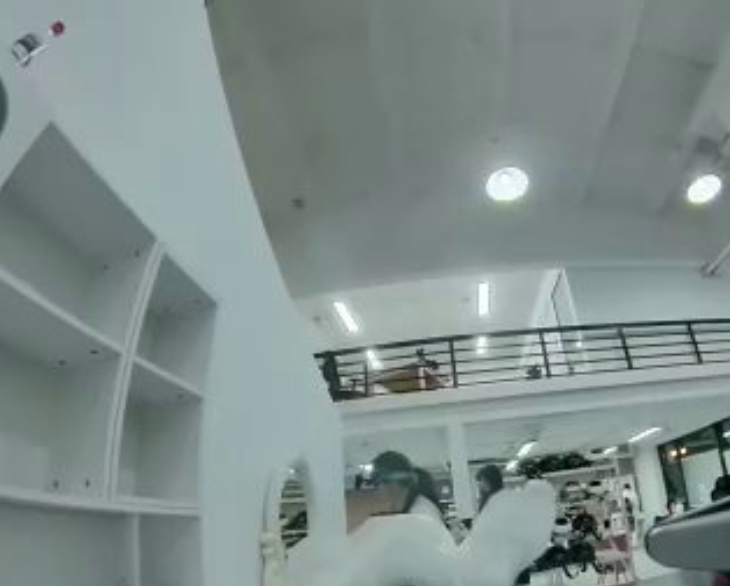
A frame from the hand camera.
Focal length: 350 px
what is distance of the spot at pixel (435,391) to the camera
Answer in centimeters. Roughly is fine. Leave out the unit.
436
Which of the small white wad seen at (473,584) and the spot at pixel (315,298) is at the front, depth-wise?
small white wad seen at (473,584)
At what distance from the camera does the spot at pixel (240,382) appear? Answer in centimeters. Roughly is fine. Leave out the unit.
157
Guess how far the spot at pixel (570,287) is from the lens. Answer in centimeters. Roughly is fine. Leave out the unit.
513
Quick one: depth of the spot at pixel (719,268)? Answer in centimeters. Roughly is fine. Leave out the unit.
434
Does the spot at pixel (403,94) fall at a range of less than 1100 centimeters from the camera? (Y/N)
Y.
